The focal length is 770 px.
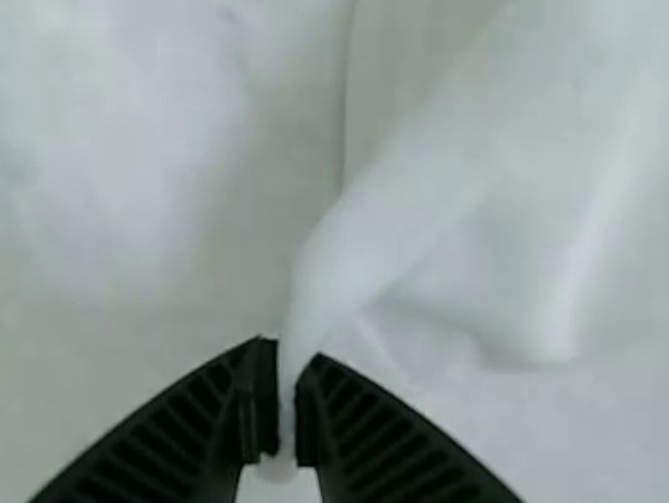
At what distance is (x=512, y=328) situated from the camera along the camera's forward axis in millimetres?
134

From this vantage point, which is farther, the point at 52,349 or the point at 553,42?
the point at 52,349

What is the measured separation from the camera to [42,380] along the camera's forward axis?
156 mm

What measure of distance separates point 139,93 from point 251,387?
0.058 meters

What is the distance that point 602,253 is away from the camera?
0.132 meters

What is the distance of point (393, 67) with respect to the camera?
12.7 cm

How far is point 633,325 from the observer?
13.1 centimetres

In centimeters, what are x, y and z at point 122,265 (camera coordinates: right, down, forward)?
(-4.0, 0.3, 14.7)

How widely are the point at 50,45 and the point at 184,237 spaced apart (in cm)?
4.2

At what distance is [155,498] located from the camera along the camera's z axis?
3.71 inches

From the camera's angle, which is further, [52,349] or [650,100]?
[52,349]

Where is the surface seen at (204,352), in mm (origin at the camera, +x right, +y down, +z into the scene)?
(-25, 19, 148)

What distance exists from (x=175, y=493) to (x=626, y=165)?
0.087 metres

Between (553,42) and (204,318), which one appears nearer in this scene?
(553,42)

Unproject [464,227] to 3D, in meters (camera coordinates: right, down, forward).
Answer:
(0.022, -0.004, 0.131)

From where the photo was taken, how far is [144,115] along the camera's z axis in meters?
0.140

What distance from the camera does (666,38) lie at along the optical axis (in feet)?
0.408

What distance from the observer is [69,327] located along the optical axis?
152 mm

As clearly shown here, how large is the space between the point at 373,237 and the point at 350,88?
0.026 meters

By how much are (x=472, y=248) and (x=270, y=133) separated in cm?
4.1
